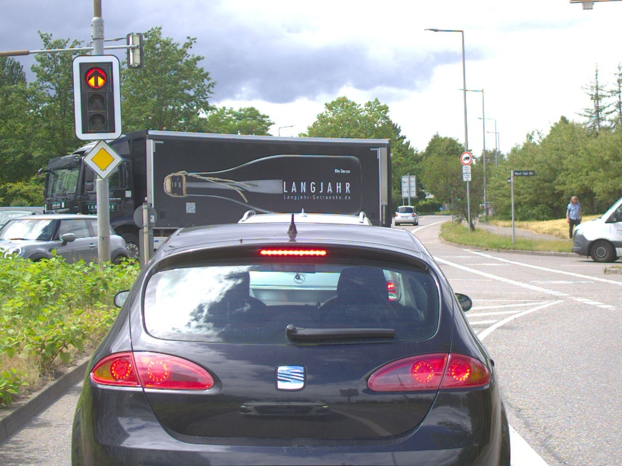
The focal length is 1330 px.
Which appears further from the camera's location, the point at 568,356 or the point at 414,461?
the point at 568,356

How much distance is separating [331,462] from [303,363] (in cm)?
40

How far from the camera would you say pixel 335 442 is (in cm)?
475

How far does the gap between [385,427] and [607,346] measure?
11.1 meters

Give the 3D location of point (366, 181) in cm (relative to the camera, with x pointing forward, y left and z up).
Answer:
(3637, -150, 141)

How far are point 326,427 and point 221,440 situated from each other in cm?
38

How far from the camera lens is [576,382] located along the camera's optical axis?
1202 cm

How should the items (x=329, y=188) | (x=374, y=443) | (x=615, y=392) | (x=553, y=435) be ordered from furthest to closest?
(x=329, y=188), (x=615, y=392), (x=553, y=435), (x=374, y=443)

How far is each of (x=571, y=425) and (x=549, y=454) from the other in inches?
47.9

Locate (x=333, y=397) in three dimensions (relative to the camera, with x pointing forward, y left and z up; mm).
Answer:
(4786, -82, -587)

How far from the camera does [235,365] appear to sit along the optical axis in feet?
15.7

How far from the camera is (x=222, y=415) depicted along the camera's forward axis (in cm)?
477

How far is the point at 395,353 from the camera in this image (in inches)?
191

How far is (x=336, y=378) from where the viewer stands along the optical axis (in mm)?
4821

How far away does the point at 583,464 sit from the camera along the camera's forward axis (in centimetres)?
811

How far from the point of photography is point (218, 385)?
4900 millimetres

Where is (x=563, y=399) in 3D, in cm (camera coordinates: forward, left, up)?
(1092, -206, -136)

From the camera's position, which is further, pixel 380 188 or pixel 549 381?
pixel 380 188

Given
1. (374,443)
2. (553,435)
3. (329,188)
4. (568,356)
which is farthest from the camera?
(329,188)

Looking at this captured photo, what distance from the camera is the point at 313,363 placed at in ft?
16.0

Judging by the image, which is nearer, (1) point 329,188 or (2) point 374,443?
(2) point 374,443

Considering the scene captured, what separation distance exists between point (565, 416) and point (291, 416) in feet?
18.7

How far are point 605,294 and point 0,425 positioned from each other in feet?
55.1
